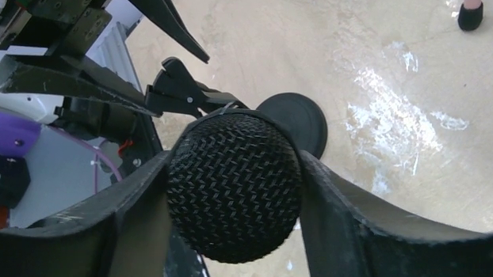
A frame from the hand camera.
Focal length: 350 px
object width the microphone:
45 millimeters
camera range to the microphone:
113 millimeters
